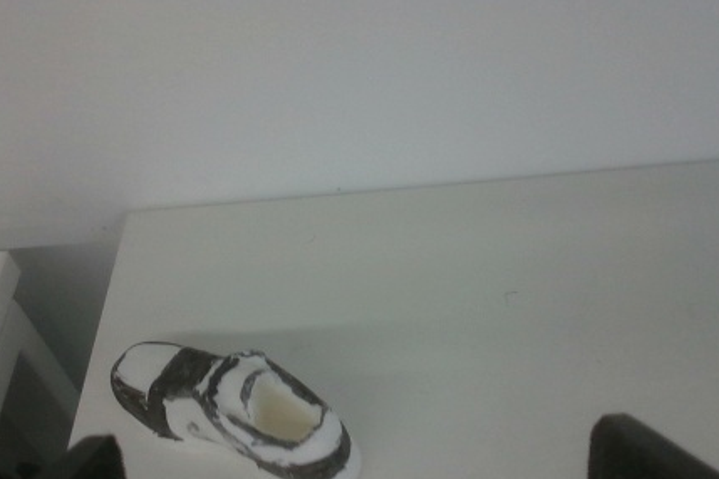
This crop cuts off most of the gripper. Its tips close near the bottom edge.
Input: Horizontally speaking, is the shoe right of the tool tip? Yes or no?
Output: No
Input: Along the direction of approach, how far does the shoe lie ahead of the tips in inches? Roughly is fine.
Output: Roughly 9 inches
